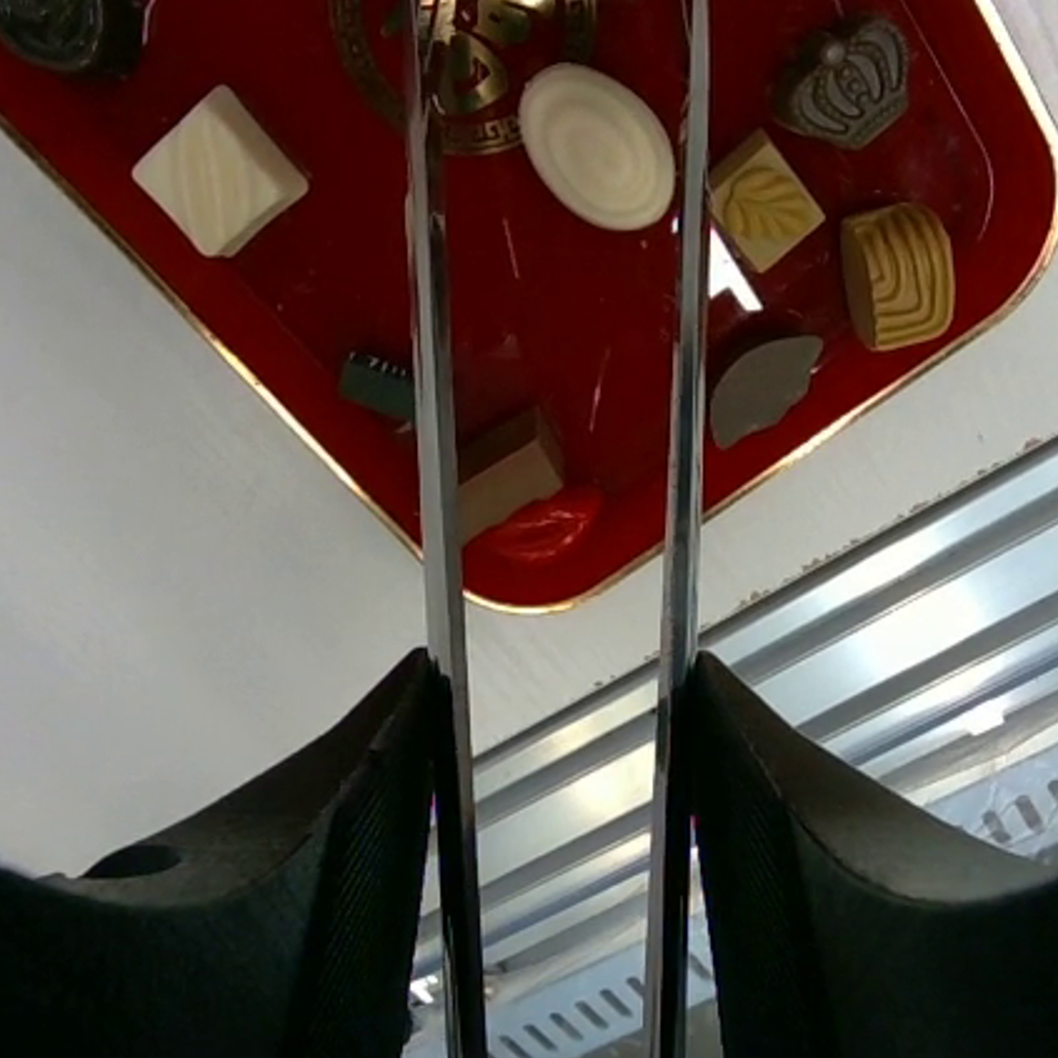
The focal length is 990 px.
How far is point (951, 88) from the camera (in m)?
0.207
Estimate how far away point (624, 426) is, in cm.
24.4
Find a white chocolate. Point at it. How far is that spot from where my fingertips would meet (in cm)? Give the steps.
Where the fingertips would meet: at (560, 681), depth ≈ 14.9 cm
White chocolate: at (216, 173), depth ≈ 20.2 cm
Ahead = object depth - fingertip depth = 20.2 - 14.9 = 5.3 cm
Right of the fingertips ≈ -7.3 cm
Down from the fingertips ≈ -9.8 cm
Distance = sqrt(ahead^2 + right^2 + down^2) = sqrt(5.3^2 + (-7.3)^2 + (-9.8)^2) = 13.3 cm
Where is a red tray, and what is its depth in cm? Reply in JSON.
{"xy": [561, 303], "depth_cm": 23.0}
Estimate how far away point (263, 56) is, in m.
0.206
